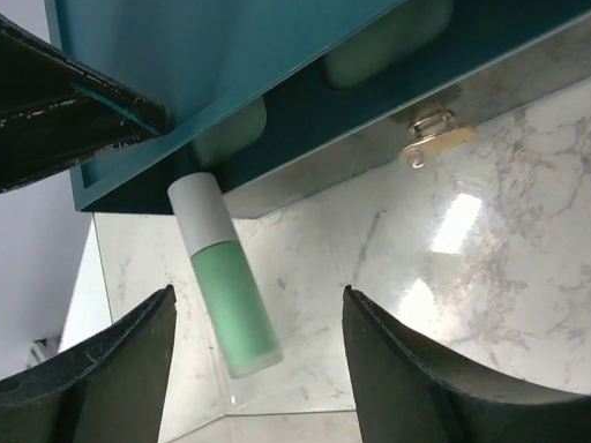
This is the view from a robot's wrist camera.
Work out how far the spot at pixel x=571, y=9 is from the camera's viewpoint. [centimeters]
17.7 cm
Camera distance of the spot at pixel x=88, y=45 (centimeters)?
24.5 cm
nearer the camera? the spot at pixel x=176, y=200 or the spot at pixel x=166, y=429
The spot at pixel x=176, y=200
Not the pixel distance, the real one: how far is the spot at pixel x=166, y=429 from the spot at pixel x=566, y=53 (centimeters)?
44.8 cm
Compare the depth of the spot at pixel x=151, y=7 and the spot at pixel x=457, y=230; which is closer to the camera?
The spot at pixel x=151, y=7
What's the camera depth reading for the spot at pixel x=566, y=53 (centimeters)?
21.7 cm
